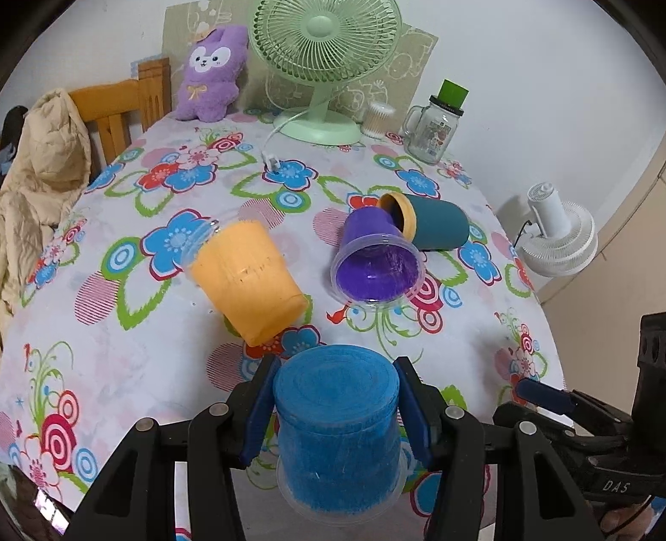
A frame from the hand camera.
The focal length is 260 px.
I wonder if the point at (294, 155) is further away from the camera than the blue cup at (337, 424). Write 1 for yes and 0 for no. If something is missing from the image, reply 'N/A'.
1
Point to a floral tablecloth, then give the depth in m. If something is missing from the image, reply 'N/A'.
(139, 343), 0.16 m
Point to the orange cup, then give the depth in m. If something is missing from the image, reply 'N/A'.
(250, 280), 0.16 m
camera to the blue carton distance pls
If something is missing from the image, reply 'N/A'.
N/A
